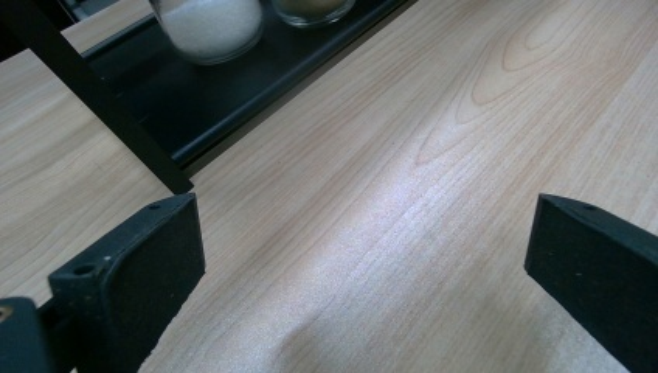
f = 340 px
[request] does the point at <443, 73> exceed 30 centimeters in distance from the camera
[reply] No
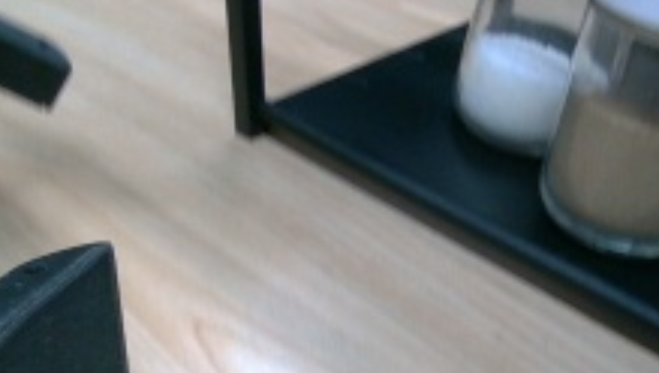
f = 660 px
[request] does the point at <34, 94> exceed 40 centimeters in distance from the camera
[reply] No
